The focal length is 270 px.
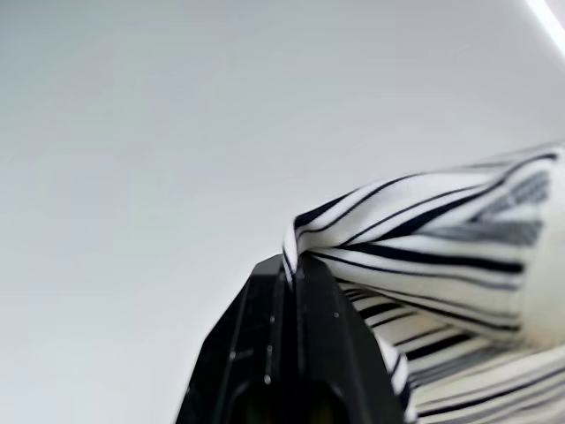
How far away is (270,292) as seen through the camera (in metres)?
0.069

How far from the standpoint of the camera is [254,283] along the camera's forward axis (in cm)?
7.3

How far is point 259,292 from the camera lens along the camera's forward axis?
69mm

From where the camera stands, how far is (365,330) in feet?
0.201
